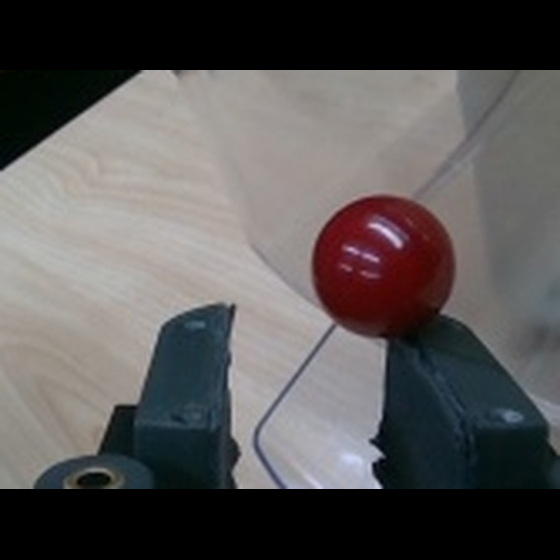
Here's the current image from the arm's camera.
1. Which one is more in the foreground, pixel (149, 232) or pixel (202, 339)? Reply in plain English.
The nearer one is pixel (202, 339).
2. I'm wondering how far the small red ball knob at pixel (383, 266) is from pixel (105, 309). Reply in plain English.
approx 10.5 in
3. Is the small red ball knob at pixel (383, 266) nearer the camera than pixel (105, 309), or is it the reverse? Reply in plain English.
I'd say the small red ball knob at pixel (383, 266).
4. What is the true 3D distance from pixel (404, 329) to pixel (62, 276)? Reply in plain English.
Approximately 12.1 in.
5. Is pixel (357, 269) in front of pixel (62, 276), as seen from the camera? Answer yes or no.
Yes
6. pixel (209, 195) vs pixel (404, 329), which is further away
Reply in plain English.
Pixel (209, 195) is the more distant one.
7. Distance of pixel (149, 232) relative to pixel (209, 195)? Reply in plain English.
Just about 1.4 in.
